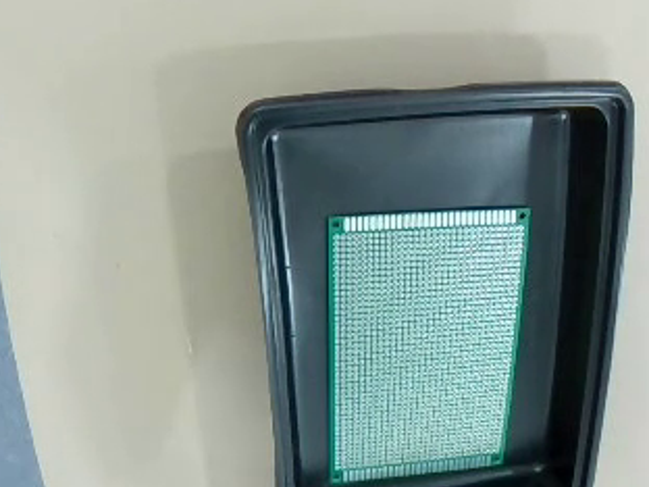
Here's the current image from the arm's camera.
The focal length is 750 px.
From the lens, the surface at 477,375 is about 308mm away.
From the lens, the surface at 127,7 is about 243mm away.
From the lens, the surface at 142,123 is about 257mm away.
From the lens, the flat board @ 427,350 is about 301mm away.
